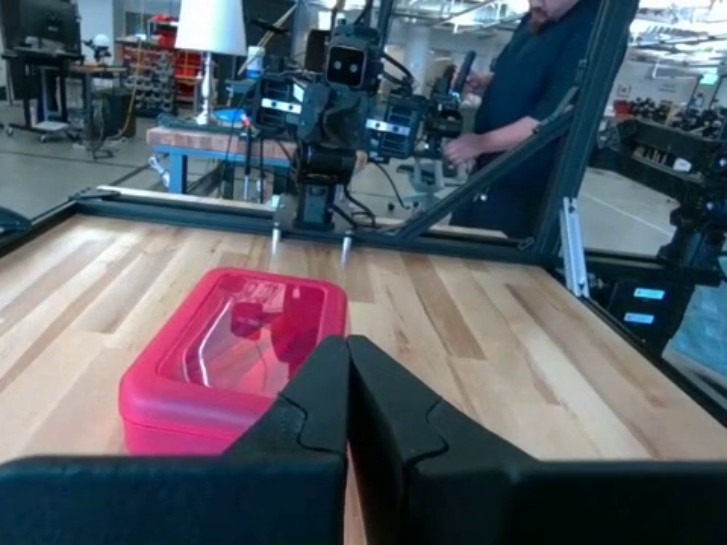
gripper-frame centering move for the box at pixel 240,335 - 2.5 inches to the left; 4.8 inches down
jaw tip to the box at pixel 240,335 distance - 11.5 inches
